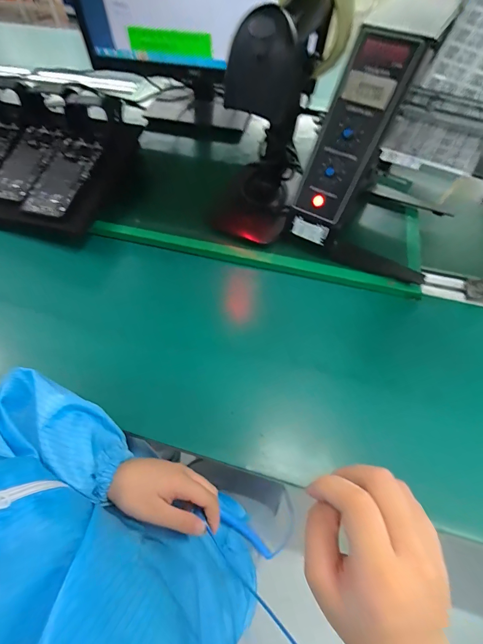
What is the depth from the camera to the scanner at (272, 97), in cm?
40.6
